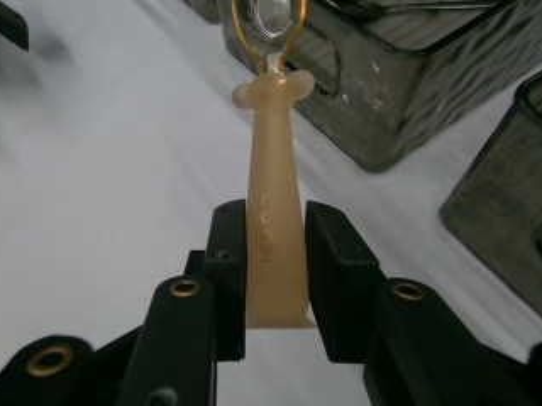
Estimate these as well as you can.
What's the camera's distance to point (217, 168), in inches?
8 inches.
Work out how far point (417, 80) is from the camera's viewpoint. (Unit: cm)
15 centimeters.
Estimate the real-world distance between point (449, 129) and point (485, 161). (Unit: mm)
78 millimeters.
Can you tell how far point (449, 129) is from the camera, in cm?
21 centimeters.
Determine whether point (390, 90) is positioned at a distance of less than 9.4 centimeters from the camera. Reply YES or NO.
NO.
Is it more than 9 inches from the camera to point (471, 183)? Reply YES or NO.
NO.
